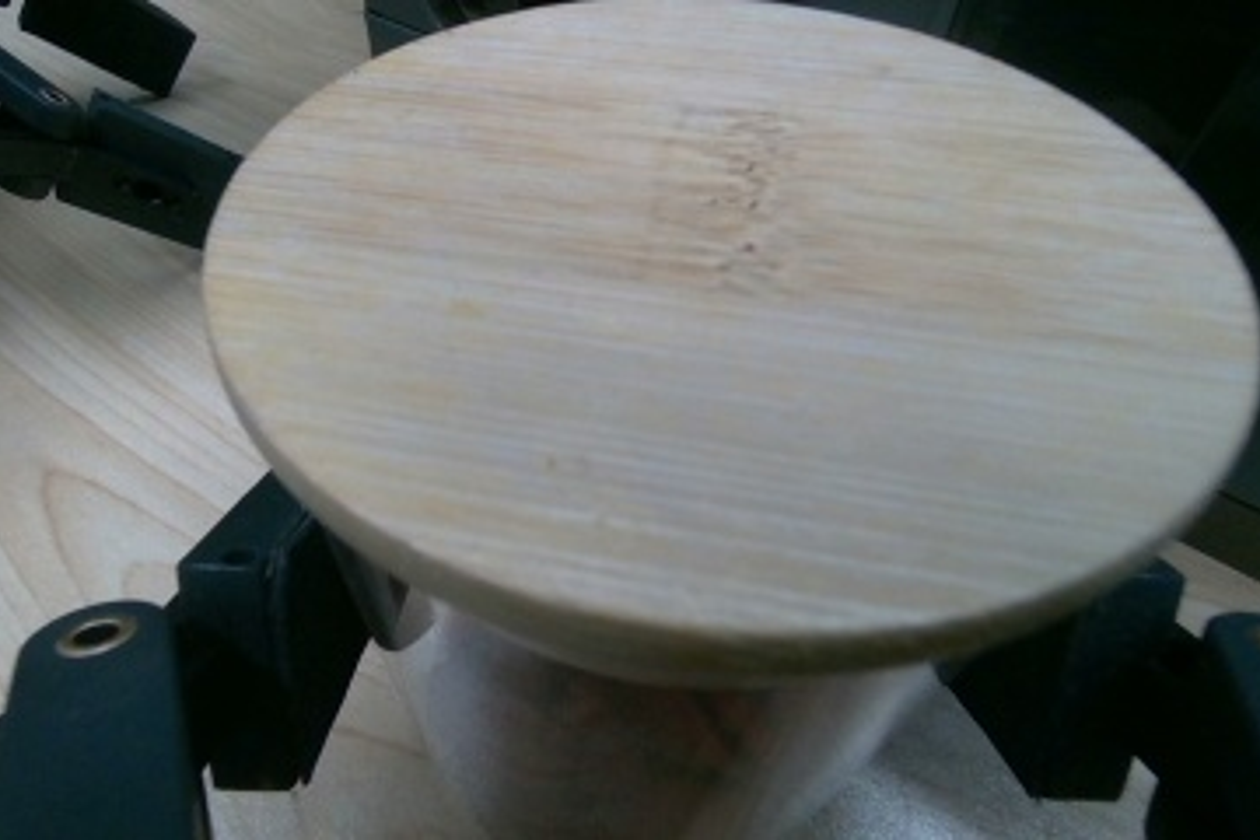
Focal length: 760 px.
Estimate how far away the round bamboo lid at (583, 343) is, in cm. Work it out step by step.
Real size ≈ 5.3 cm
Endpoints: (215, 343), (1258, 343)
Apparent size = 1258 - 215 = 1043 px
Depth = focal length · real size / apparent size = 760 · 5.3 / 1043 = 3.9 cm
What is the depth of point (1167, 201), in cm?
4.4
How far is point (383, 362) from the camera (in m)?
0.04
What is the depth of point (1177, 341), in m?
0.04
